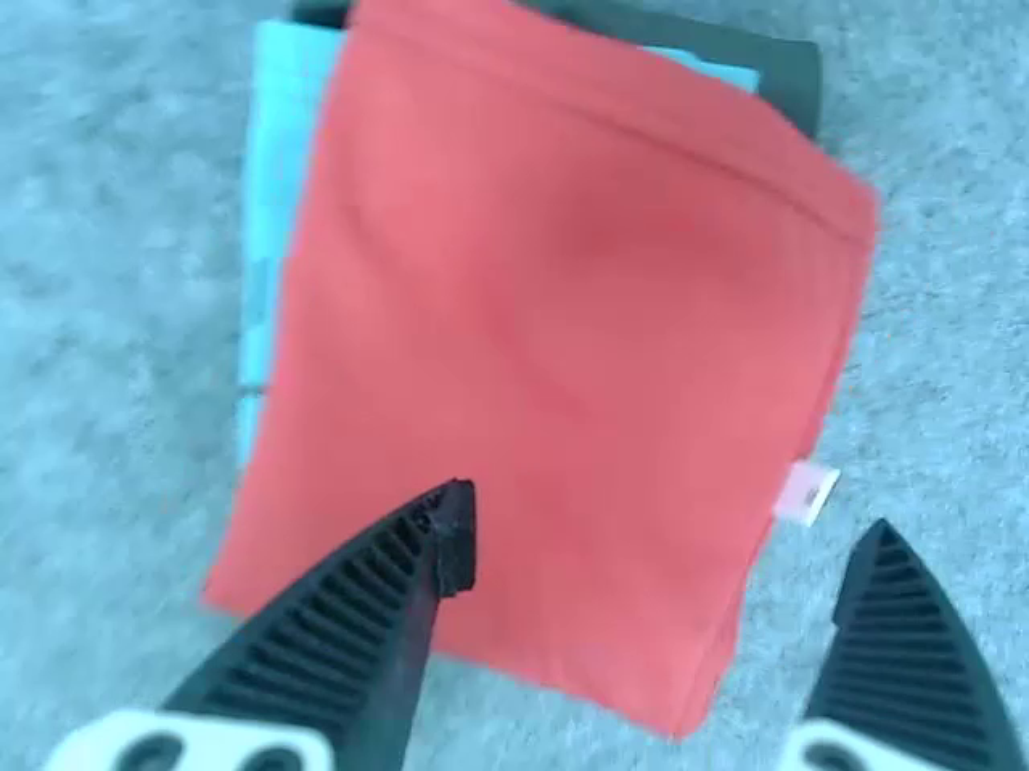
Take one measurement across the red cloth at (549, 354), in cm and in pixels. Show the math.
Real span: about 16.7 cm
Endpoints: (466, 656), (635, 48)
Span in pixels = sqrt((635 - 466)^2 + (656 - 48)^2) = 631 px
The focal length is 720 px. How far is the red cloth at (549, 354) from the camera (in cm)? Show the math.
Depth = focal length * real span / span in pixels = 720 * 16.7 / 631 = 19.1 cm
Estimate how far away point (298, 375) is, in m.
0.191
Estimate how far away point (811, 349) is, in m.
0.198
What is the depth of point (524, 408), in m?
0.195
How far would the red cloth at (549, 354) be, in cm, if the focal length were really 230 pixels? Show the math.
Depth = focal length * real span / span in pixels = 230 * 16.7 / 631 = 6.1 cm
